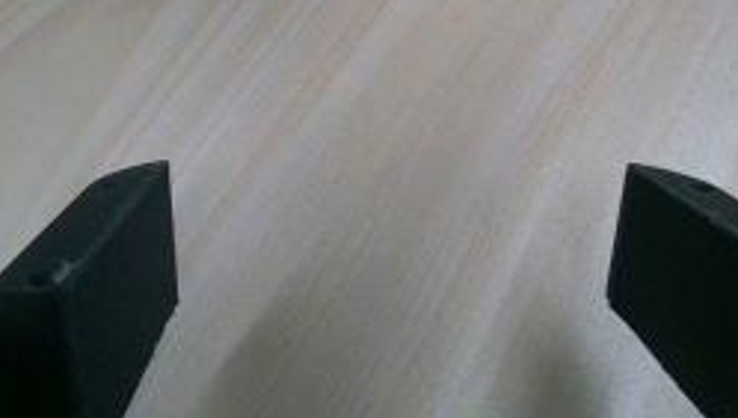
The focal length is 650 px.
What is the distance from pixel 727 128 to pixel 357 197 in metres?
0.08

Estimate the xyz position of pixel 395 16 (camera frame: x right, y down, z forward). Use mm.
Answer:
(6, -46, 152)

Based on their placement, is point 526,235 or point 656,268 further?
point 526,235

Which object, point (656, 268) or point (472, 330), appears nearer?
point (656, 268)

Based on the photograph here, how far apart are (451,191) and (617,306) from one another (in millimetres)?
38

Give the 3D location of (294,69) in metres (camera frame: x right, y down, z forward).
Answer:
(-0.017, -0.032, 0.146)

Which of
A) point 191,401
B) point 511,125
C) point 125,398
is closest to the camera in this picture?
point 125,398

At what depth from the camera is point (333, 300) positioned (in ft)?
0.41

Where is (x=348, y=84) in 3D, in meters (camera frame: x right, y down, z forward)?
(-0.005, -0.028, 0.144)

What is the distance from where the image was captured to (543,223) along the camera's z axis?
0.427 ft

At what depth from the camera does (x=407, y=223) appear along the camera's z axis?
0.428 ft

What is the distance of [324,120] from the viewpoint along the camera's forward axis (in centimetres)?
14.0

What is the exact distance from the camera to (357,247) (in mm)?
128

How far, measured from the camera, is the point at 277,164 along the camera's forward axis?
136 mm

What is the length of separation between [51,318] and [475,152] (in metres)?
0.09

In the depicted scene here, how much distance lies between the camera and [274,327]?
12.2 cm

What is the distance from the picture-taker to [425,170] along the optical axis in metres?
0.14

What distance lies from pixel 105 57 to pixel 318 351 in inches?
3.40

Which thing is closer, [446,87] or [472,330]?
[472,330]

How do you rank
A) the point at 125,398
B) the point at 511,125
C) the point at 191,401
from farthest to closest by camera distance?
the point at 511,125 > the point at 191,401 > the point at 125,398

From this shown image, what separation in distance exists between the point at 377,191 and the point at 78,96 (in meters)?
0.07

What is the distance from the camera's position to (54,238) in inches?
2.86

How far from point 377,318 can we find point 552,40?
7.7cm
